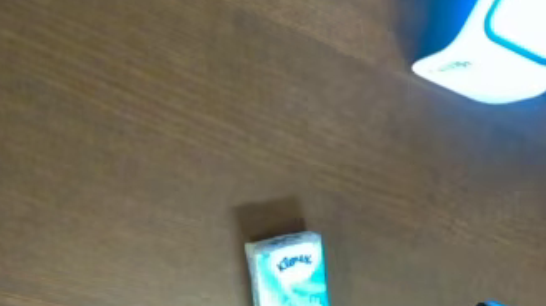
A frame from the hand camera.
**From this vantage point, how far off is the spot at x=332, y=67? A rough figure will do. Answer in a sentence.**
The spot at x=332, y=67 sits about 17 inches away.

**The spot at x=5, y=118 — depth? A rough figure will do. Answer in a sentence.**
The camera is 13 inches from the spot at x=5, y=118.

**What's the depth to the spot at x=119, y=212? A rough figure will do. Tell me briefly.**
15 inches from the camera.

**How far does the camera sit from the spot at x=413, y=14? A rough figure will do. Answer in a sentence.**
The camera is 18 inches from the spot at x=413, y=14.

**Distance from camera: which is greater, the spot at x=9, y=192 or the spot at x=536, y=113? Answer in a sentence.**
The spot at x=536, y=113 sits farther back.

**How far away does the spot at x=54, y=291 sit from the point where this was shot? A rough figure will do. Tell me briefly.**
14 inches.

